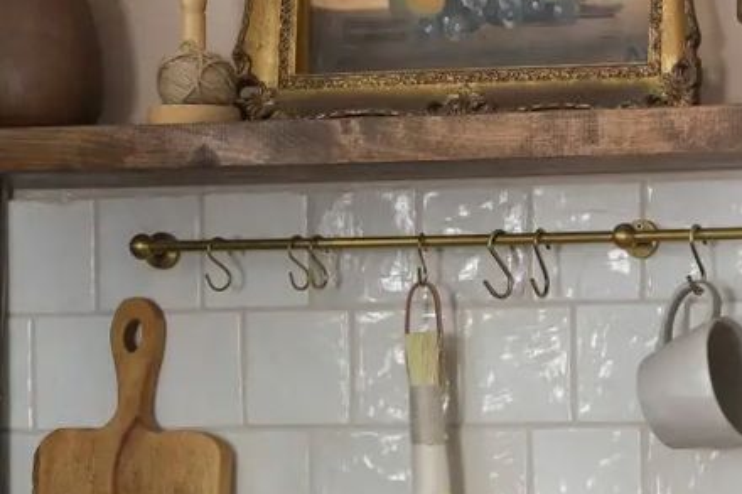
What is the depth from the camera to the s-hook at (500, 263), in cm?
255.3
